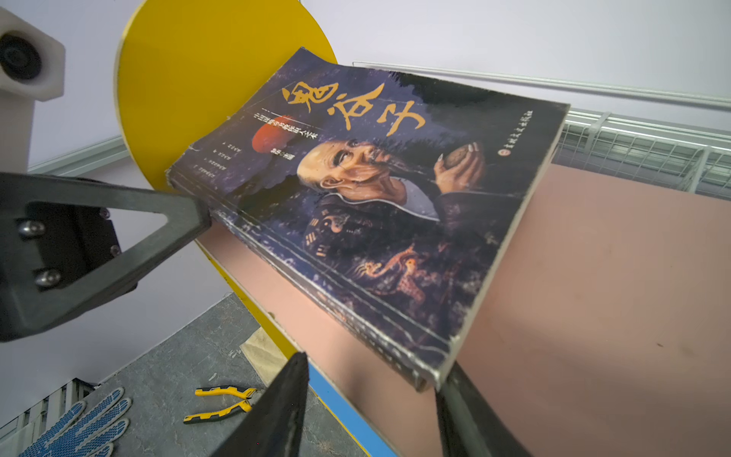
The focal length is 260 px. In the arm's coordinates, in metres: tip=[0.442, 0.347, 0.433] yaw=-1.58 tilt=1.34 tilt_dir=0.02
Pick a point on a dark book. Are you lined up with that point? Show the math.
Dark book: pixel (369, 175)
Where the gripper would land if it went straight down: (365, 366)
Offset right in the image: about 0.006 m
Offset up in the image: about 0.072 m
Image right, in the arm's axes = (cos(yaw), sin(yaw)) = (cos(-1.58), sin(-1.58)) = (-0.009, -1.000)
Image up, in the arm's axes = (-sin(yaw), cos(yaw)) = (1.000, -0.009)
Move = offset right * image right + offset up * image up = 0.006 * (-0.009, -1.000) + 0.072 * (1.000, -0.009) = (0.072, -0.007) m
New position = tip + move = (0.442, 0.347) + (0.072, -0.007) = (0.514, 0.340) m
Length of the move = sqrt(0.072^2 + (-0.007)^2) = 0.072 m
Lined up (within 0.02 m)? 0.072 >= 0.02, so no
